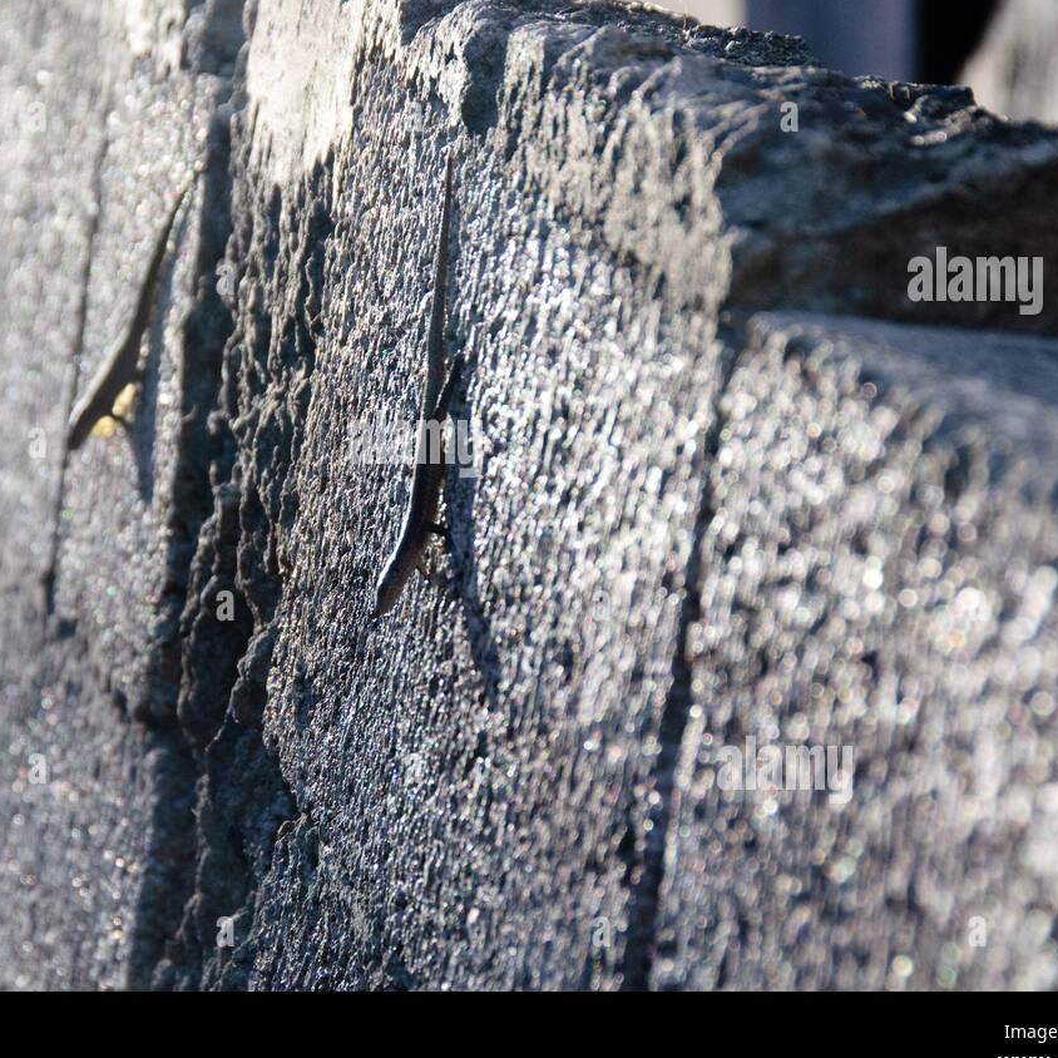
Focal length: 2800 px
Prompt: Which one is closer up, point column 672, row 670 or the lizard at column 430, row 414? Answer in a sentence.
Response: Comparing point column 672, row 670 with the lizard at column 430, row 414, the nearer to the camera is point column 672, row 670.

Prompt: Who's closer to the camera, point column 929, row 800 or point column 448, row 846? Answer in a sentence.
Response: Of point column 929, row 800 and point column 448, row 846, nearest the camera position is point column 929, row 800.

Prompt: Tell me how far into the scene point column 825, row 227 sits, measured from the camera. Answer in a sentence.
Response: From the lens, point column 825, row 227 is about 0.736 m away.

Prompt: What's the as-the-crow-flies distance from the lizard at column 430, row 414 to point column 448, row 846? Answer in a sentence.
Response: The actual distance between the lizard at column 430, row 414 and point column 448, row 846 is close to 0.131 m.

